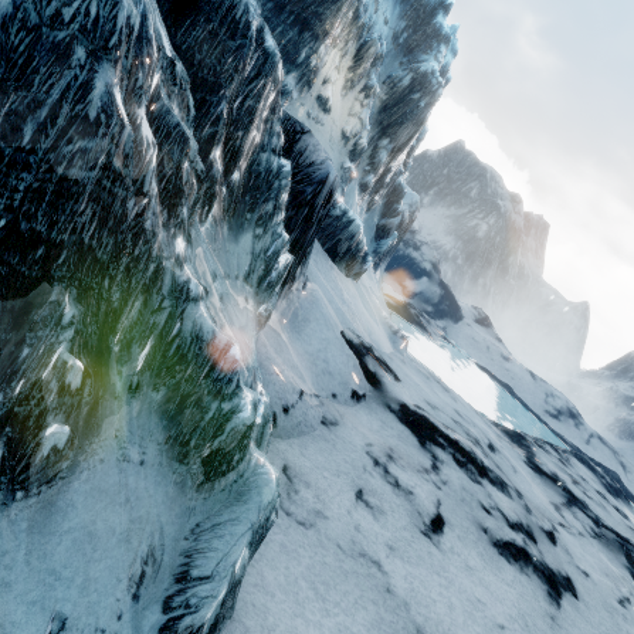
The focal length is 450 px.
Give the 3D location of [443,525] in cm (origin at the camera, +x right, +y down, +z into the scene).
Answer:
(196, 323, 702)

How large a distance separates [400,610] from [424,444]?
461 centimetres

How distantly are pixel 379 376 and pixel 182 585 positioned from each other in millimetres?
8043

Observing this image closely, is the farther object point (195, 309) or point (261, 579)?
point (261, 579)

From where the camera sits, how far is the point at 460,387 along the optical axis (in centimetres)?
2468

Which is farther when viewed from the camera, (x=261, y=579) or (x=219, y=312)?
(x=219, y=312)

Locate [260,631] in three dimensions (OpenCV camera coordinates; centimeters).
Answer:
(-44, 245, 356)

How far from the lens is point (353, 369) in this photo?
9854 millimetres

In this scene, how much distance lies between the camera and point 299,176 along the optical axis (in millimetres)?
7611

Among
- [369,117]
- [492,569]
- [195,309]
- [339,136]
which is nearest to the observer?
[195,309]

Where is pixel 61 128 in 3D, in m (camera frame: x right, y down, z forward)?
(-1.19, -0.88, 2.14)

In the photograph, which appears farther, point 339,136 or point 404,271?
point 404,271

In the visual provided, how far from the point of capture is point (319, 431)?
6.96 meters

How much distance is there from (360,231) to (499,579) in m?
9.58

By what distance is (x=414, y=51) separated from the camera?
1858 cm

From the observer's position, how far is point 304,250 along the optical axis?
865cm

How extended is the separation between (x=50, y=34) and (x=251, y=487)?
3.14m

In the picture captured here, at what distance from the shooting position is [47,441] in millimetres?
2496

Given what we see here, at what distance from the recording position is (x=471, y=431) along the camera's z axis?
43.3 ft

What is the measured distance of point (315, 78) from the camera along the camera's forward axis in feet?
48.1

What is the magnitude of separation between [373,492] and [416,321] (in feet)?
87.6

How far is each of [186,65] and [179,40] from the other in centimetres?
22

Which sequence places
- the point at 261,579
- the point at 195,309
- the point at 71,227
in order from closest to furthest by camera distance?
1. the point at 71,227
2. the point at 195,309
3. the point at 261,579
